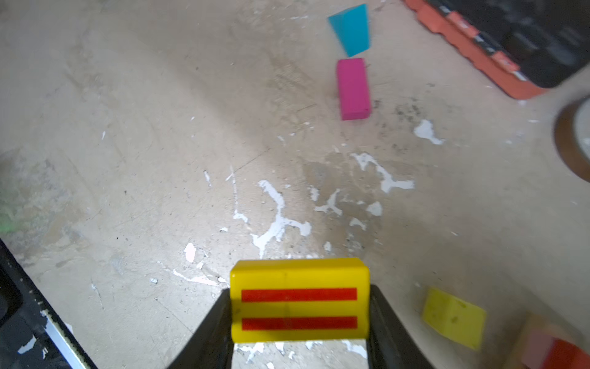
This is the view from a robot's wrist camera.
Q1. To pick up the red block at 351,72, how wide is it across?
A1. Looks like 3 cm.

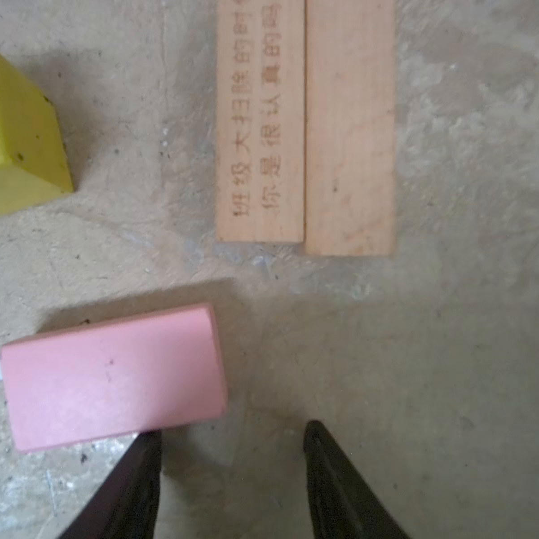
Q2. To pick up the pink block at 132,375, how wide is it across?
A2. Looks like 3 cm.

